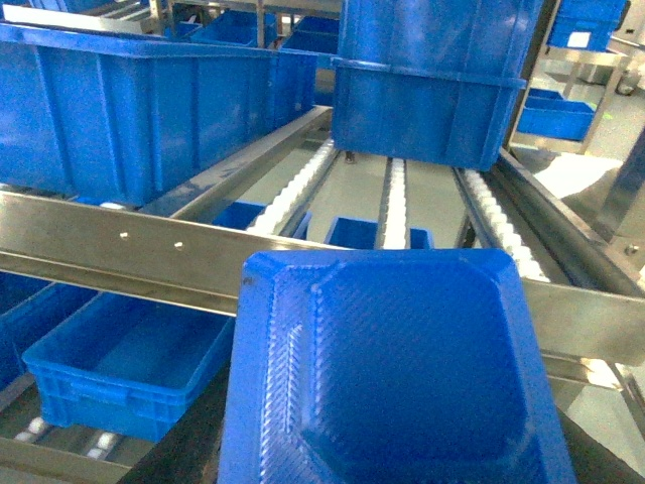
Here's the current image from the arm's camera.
Looking at the point at (572, 234) and the point at (441, 57), the camera sits closer to the point at (572, 234).
Looking at the point at (407, 102) and the point at (234, 397), the camera sits closer to the point at (234, 397).
Looking at the point at (581, 313) and the point at (589, 453), the camera sits closer to the point at (589, 453).
The picture puts the point at (523, 330) at a depth of 2.5 in.
The actual distance between the point at (234, 397) and the point at (523, 330) is close to 1.9 in.
The vector from the point at (407, 102) to the point at (441, 57) has a length of 3.6 in.
